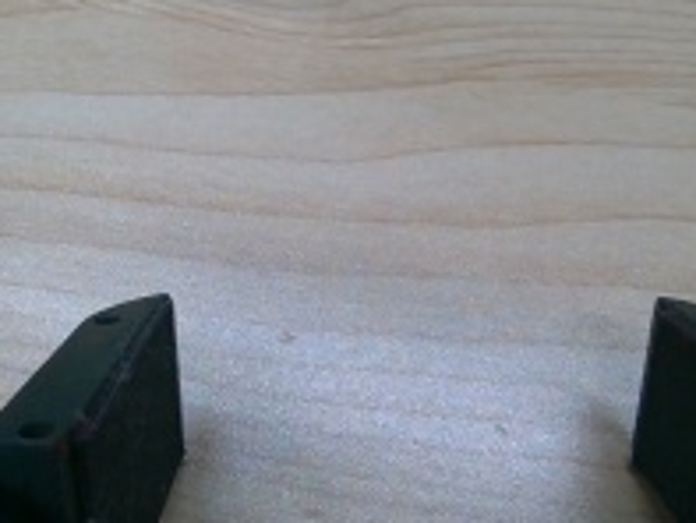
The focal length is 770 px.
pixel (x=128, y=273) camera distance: 119mm.
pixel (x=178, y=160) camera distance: 131mm.
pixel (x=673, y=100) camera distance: 139mm.
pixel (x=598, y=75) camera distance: 143mm.
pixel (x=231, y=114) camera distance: 137mm.
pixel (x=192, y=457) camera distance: 103mm.
